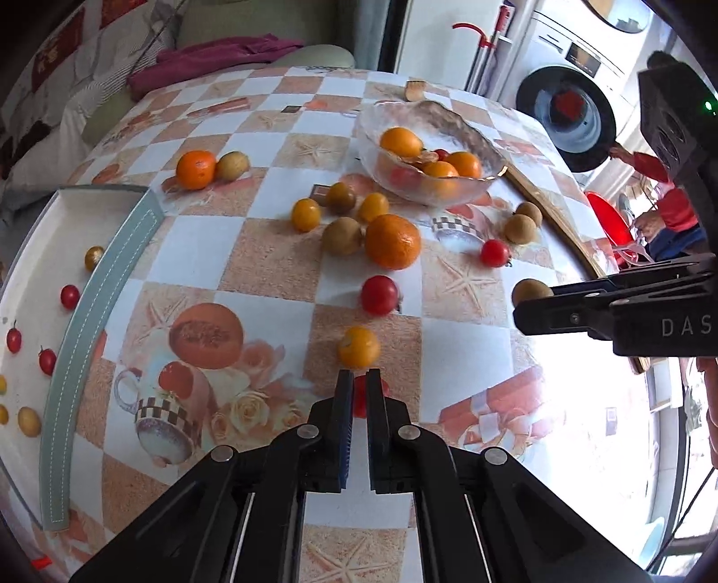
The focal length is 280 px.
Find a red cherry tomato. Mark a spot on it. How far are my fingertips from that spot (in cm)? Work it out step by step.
Where the fingertips would meet: pixel (361, 378), depth ~ 13.1 cm
Red cherry tomato: pixel (380, 292), depth ~ 15.2 cm
Ahead = object depth - fingertip depth = 15.2 - 13.1 = 2.1 cm
Right of the fingertips ~ 1.1 cm
Down from the fingertips ~ -4.2 cm
Total distance = sqrt(ahead**2 + right**2 + down**2) = sqrt(2.1**2 + 1.1**2 + (-4.2)**2) = 4.8 cm
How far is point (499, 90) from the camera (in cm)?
83.8
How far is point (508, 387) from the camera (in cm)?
15.4
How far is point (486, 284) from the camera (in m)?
0.185
